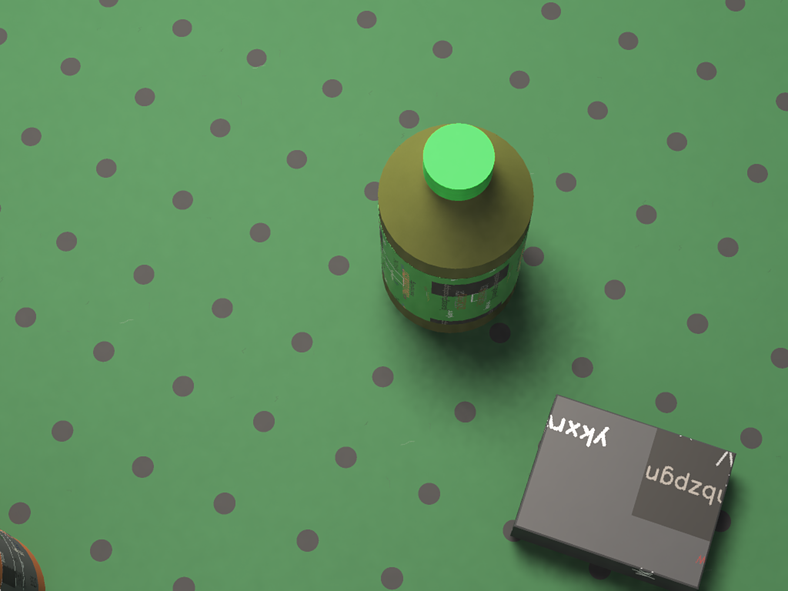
distance camera to pixel (x=459, y=144) (millimeters):
631
the bottle at (x=453, y=225) range from camera (millimeters):
648
the bottle at (x=453, y=225) to the box at (x=624, y=495) dist (millimeters):
157
depth of the box at (x=624, y=495) (millimeters):
700
